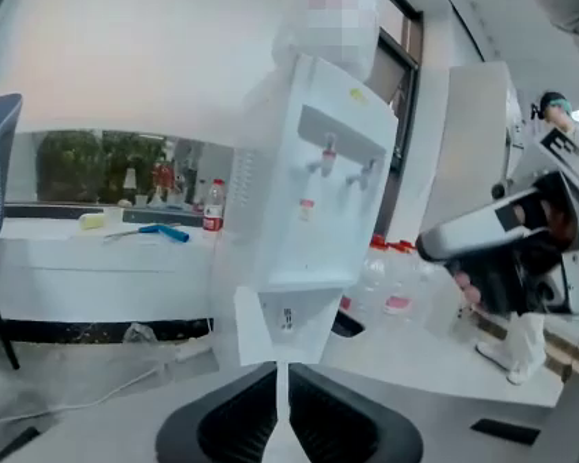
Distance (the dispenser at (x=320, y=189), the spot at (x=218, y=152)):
810 millimeters
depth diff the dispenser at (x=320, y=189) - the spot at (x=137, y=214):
-343 millimeters
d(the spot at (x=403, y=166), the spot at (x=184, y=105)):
1470 millimeters
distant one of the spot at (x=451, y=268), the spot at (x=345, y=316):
The spot at (x=345, y=316)
